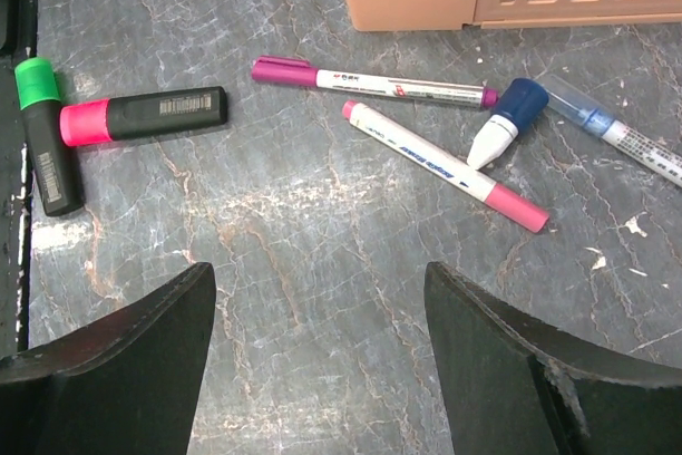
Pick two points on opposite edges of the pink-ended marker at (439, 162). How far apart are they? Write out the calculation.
Actual size ≈ 12.2 cm
Edges: (344, 106), (544, 224)
Apparent size = √((544 - 344)² + (224 - 106)²) = 232 px
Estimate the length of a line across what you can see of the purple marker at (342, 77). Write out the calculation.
Actual size ≈ 13.9 cm
Edges: (253, 67), (497, 96)
Apparent size = √((497 - 253)² + (96 - 67)²) = 246 px
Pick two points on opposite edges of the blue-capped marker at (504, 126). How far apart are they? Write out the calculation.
Actual size ≈ 5.2 cm
Edges: (475, 168), (536, 83)
Apparent size = √((536 - 475)² + (168 - 83)²) = 105 px
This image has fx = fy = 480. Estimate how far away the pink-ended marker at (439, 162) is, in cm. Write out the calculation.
Distance = focal length · actual size / apparent size = 480 · 12.2 / 232 = 25.2 cm
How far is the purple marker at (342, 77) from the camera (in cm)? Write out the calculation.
Distance = focal length · actual size / apparent size = 480 · 13.9 / 246 = 27.1 cm
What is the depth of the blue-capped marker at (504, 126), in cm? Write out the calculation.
Distance = focal length · actual size / apparent size = 480 · 5.2 / 105 = 23.8 cm
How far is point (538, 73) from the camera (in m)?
0.261
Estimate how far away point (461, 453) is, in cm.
11.0
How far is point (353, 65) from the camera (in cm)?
28.4
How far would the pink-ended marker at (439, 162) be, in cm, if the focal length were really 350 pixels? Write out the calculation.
Distance = focal length · actual size / apparent size = 350 · 12.2 / 232 = 18.4 cm
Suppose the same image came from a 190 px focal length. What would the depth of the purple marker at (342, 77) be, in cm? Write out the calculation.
Distance = focal length · actual size / apparent size = 190 · 13.9 / 246 = 10.7 cm
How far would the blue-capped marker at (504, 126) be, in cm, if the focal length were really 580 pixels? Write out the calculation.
Distance = focal length · actual size / apparent size = 580 · 5.2 / 105 = 28.7 cm
